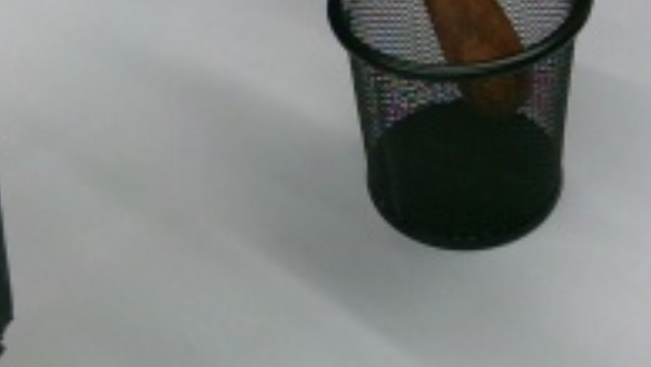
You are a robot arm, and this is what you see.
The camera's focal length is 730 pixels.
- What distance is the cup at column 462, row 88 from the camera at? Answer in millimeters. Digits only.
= 232
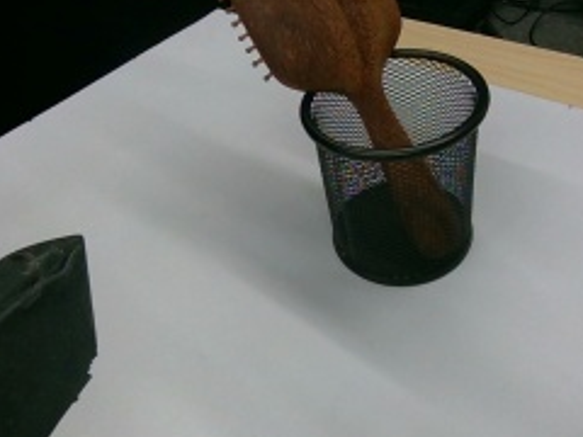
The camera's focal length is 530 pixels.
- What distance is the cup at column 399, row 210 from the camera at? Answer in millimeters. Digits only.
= 256
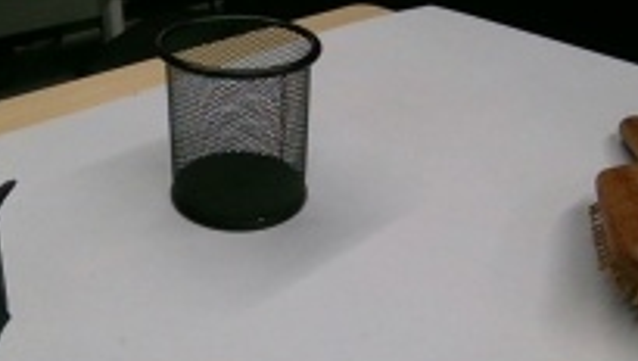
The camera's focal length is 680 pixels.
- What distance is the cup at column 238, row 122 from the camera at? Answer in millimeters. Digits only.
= 350
